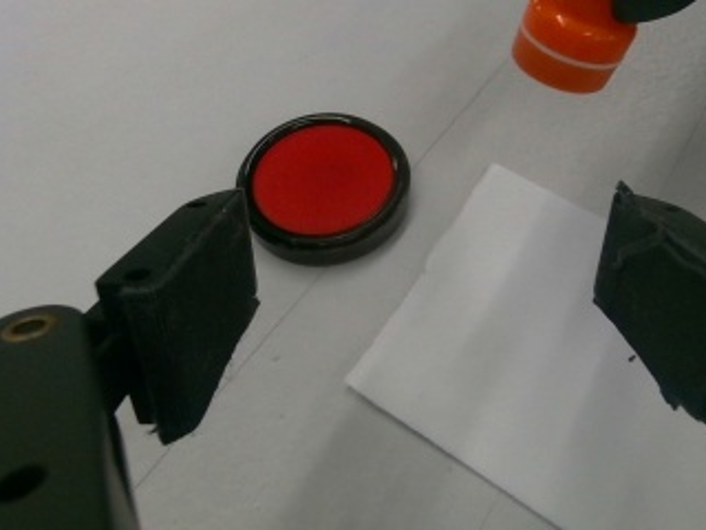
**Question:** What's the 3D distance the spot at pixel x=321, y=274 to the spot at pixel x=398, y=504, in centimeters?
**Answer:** 8.4 centimetres.

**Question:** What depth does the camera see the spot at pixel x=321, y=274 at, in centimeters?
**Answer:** 18.4 centimetres.

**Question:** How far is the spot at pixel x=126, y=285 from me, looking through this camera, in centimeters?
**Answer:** 7.0 centimetres.

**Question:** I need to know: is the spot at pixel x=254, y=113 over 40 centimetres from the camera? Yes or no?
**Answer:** No.

